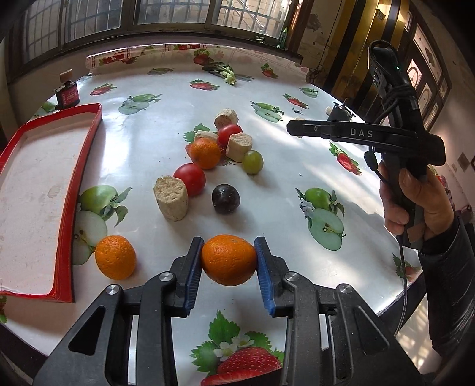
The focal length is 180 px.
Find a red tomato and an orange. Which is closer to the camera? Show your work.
Red tomato: pixel (190, 173), depth ≈ 17.0 cm
Orange: pixel (228, 257), depth ≈ 10.0 cm
Compare the depths: 10.0 < 17.0
Answer: orange
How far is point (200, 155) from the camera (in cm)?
19.2
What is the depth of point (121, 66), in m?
0.43
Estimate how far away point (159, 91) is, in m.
0.34
